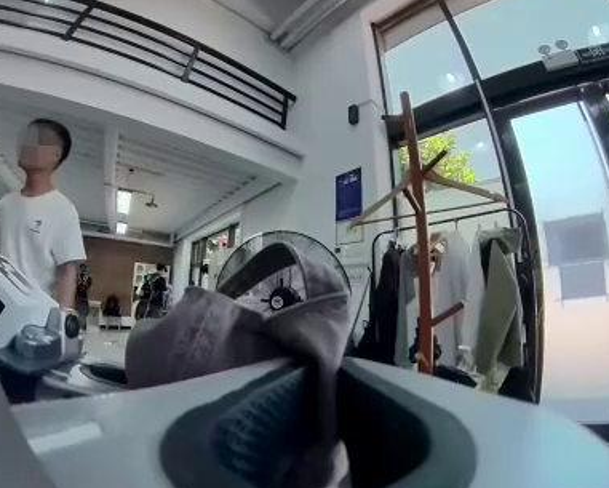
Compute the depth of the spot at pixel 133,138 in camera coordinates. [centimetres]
218.9 centimetres
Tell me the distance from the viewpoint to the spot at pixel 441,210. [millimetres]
1661 millimetres
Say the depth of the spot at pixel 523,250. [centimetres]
97.4 centimetres
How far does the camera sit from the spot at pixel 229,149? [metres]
2.091 metres
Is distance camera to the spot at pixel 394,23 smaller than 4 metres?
Yes
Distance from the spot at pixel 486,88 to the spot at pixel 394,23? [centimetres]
183.5 centimetres
